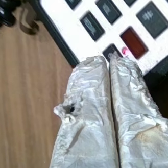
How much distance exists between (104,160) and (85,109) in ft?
0.060

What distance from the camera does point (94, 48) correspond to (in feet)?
0.566

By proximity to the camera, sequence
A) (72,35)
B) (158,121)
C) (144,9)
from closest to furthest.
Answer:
(158,121) → (144,9) → (72,35)

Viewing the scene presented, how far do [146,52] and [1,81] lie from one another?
12.8 cm

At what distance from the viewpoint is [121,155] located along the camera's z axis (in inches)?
3.30

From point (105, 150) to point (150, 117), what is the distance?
18mm

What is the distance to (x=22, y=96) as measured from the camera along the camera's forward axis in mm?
236

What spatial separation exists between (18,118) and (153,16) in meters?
0.130

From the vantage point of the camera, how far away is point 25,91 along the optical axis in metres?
0.234

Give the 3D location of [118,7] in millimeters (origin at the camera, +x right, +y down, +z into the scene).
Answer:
(17, -38, 163)

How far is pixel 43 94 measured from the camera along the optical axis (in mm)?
227

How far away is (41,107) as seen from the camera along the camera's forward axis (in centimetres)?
22.8

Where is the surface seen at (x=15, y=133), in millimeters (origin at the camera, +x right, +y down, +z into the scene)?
(-50, 36, 238)

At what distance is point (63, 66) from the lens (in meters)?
0.220

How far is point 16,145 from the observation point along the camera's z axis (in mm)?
238

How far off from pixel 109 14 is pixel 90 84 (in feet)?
0.240

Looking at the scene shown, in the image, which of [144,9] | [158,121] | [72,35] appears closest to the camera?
[158,121]

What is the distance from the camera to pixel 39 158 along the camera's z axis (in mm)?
228

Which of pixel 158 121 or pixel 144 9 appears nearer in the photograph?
pixel 158 121

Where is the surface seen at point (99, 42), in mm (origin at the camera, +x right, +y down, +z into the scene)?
(8, -21, 170)

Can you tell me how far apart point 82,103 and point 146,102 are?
1.9cm
